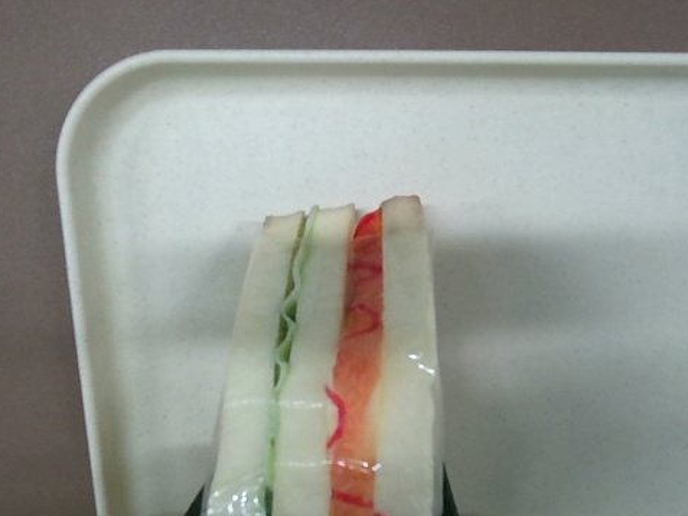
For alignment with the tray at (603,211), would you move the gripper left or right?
Right
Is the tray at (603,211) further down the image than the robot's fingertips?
No
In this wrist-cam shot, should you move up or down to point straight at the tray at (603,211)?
Up
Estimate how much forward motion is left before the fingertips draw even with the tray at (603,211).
2.6 cm
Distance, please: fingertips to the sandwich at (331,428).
4.8 cm
